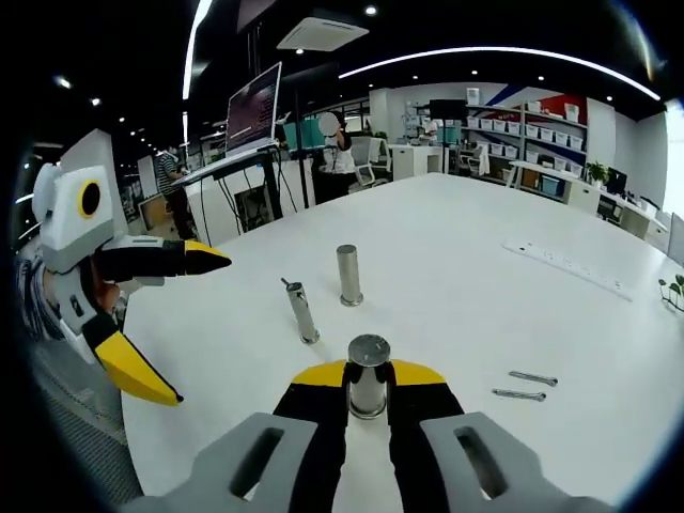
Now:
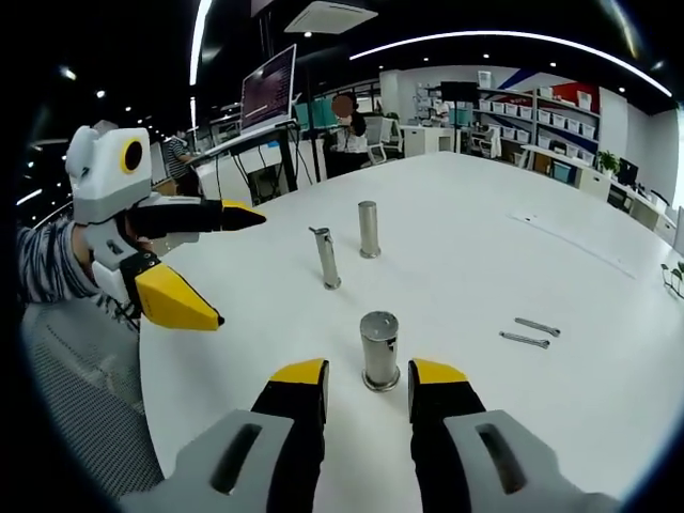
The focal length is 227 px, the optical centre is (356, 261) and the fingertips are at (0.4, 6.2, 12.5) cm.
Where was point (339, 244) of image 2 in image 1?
[318, 288]
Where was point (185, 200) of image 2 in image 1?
[148, 241]
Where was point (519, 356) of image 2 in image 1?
[513, 414]
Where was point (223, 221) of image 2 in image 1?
[187, 265]
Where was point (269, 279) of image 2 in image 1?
[242, 328]
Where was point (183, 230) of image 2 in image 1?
[147, 274]
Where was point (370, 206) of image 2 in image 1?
[349, 252]
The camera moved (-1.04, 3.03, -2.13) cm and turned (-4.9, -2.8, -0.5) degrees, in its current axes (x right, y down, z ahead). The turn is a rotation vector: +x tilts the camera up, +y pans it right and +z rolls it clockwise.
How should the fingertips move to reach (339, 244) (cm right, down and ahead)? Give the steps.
Match in image 1: (318, 288)
Lens distortion: small
With the camera's turn undone = (318, 288) rotated by (4.9, 2.8, 0.5) degrees = (329, 268)
Disparity in y = 268 − 244 = 24 px
Pixels from centre = 268 − 261 = 7 px
Depth = (focal length × move down − pixels from centre × move ahead) / disparity = (227 × 3.03 − 7 × (-2.13)) / 24 = (687.81 − (-14.91)) / 24 = 702.72 / 24 = 29.3 cm
Right of the camera = (x − centre x) × depth / focal length = (339 − 356) × 29.3 / 227 = -2.2 cm
Down from the camera = (y − centre y) × depth / focal length = (244 − 261) × 29.3 / 227 = -2.2 cm
Offset = (right, down, depth) − fingertips = (-2.2, -2.2, 29.3) − (0.4, 6.2, 12.5) = (-2.6, -8.4, 16.8) cm
Between the fingers? no
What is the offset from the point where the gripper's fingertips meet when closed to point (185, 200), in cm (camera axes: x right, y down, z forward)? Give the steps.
Match in image 1: (148, 241)
Lens distortion: too large to triangulate
Estimated depth ≈ 15.4 cm
Right of the camera ≈ -15.2 cm
Down from the camera ≈ -5.4 cm
Offset = (right, down, depth) − fingertips = (-15.2, -5.4, 15.4) − (0.4, 6.2, 12.5) = (-15.6, -11.6, 2.9) cm
Between the fingers? no
